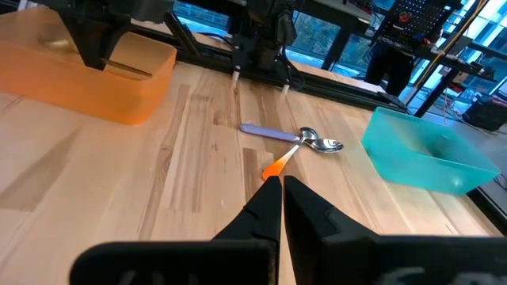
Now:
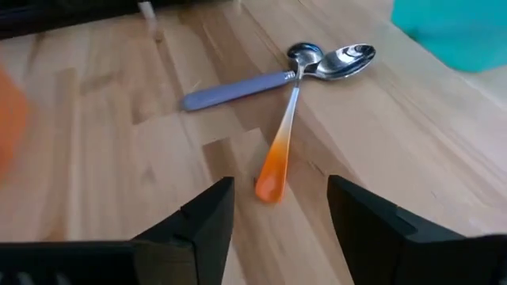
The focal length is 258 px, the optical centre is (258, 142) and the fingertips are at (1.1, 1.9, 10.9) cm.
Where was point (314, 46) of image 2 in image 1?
[315, 132]
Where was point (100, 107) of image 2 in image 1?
[199, 108]
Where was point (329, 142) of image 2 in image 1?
[304, 175]
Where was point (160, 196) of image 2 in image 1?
[218, 157]
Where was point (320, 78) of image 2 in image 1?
[311, 147]
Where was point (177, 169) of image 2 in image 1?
[229, 151]
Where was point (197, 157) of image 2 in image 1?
[239, 151]
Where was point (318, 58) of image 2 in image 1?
[314, 138]
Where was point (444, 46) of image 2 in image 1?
[379, 162]
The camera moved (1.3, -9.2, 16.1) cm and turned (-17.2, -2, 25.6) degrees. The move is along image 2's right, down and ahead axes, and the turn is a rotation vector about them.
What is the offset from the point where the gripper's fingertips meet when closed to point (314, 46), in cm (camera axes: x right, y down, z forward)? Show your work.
In image 1: (315, 132)
Lens distortion: small
With the camera's turn undone = (315, 132) rotated by (17.2, 2, -25.6) degrees = (300, 25)
Parallax in y = 25 − 46 = -21 px
Pixels from centre = 25 − 142 = -117 px
Depth = (focal length × move down − pixels from centre × move ahead) / parallax = (258 × (-9.2) − (-117) × 16.1) / (-21) = (-2373.6 − (-1883.7)) / (-21) = -489.9 / (-21) = 23.3 cm
Right of the camera = (x − centre x) × depth / focal length = (314 − 258) × 23.3 / 258 = 5.1 cm
Down from the camera = (y − centre y) × depth / focal length = (46 − 142) × 23.3 / 258 = -8.7 cm
From the fingertips = (right, down, depth) − fingertips = (5.1, -8.7, 23.3) − (1.1, 1.9, 10.9) = (4.0, -10.6, 12.4) cm
Would closing now pinch that exact spot? no
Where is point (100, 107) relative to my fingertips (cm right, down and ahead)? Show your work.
In image 1: (199, 108)
Lens distortion: small
With the camera's turn undone = (199, 108) rotated by (17.2, 2, -25.6) degrees = (177, 57)
Parallax in x = 177 − 100 = 77 px
Pixels from centre = 177 − 258 = -81 px
Depth = (focal length × move right − pixels from centre × move ahead) / parallax = (258 × 1.3 − (-81) × 16.1) / 77 = (335.4 − (-1304.1)) / 77 = 1639.5 / 77 = 21.3 cm
Right of the camera ≈ -13.2 cm
Down from the camera ≈ -3.0 cm
From the fingertips = (right, down, depth) − fingertips = (-13.2, -3.0, 21.3) − (1.1, 1.9, 10.9) = (-14.3, -4.9, 10.4) cm
Would closing now pinch that exact spot? no
